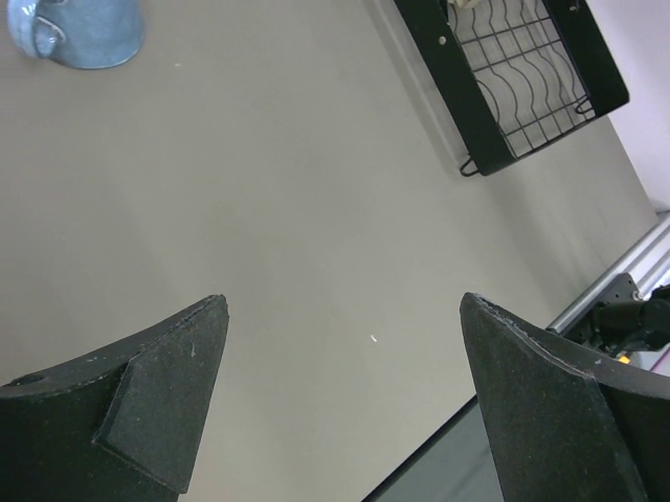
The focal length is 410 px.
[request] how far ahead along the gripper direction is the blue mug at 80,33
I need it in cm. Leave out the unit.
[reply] 23.4
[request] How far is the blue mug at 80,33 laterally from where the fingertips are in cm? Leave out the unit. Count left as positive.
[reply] 19.7
